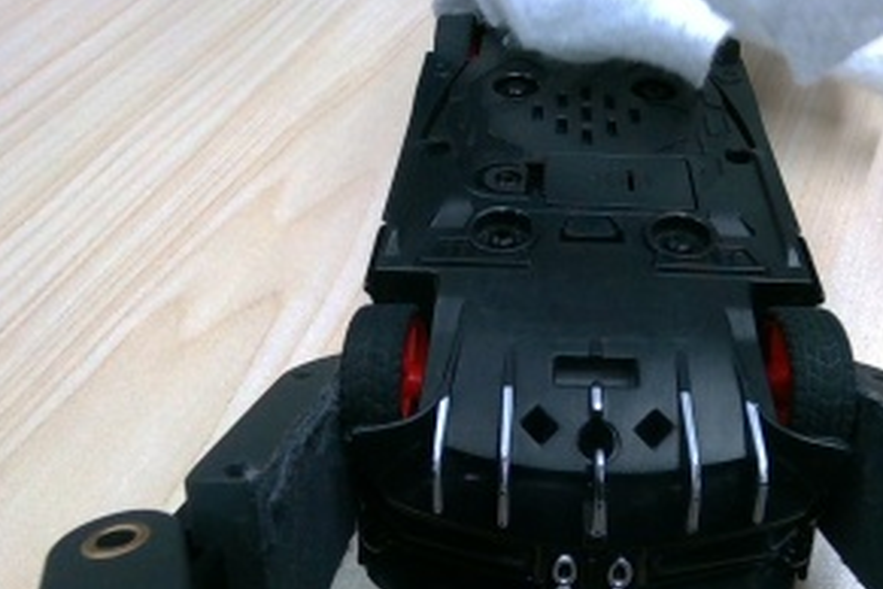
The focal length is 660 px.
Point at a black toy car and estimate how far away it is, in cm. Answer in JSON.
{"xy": [599, 368], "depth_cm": 7.7}
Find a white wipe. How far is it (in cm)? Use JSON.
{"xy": [675, 31], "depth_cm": 11.5}
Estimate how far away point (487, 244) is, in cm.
8.9
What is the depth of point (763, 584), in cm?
8.1
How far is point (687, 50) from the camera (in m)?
0.10
